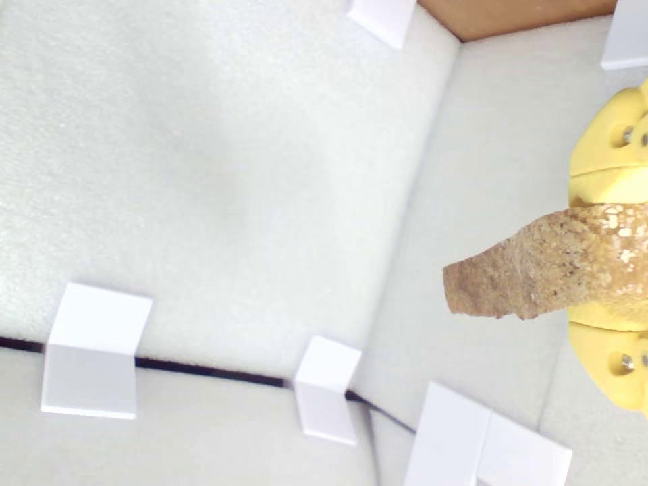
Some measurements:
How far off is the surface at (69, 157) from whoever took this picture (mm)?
385 millimetres

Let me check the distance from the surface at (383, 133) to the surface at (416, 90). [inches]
2.6 inches

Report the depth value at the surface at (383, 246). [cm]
55.5 centimetres

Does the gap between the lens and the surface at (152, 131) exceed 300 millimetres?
yes

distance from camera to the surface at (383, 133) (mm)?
549 millimetres

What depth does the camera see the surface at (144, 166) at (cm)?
41.6 centimetres

